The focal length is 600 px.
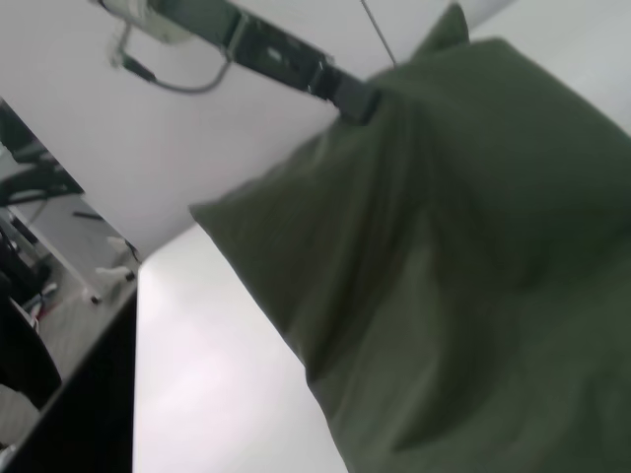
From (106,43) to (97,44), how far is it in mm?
11

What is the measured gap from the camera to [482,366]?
0.301m

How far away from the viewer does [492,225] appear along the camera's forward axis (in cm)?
34.1

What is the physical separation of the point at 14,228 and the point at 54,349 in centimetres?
88.8

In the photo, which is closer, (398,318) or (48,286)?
(398,318)

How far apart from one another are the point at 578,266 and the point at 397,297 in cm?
10.0

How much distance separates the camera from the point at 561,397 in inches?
10.35

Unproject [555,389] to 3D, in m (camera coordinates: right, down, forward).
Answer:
(0.104, 0.067, 0.268)

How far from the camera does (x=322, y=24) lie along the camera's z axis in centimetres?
72.0

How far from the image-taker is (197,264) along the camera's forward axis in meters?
0.645

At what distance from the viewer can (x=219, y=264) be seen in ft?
2.008

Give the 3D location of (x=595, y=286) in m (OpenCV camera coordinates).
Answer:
(0.138, 0.024, 0.303)

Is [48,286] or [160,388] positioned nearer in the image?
[160,388]

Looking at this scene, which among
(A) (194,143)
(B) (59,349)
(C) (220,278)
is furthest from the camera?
(B) (59,349)

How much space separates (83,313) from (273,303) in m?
2.289

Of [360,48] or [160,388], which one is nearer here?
[160,388]

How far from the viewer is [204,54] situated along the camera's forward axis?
0.699 metres

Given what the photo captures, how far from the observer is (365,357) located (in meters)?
0.352

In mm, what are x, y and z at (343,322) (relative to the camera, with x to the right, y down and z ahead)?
(14, 52, 372)

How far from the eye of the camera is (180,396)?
0.443 meters

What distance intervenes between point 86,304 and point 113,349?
6.401 feet

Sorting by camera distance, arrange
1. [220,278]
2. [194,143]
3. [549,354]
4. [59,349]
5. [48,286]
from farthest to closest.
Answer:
[48,286] > [59,349] > [194,143] > [220,278] > [549,354]

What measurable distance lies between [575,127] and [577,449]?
171 mm
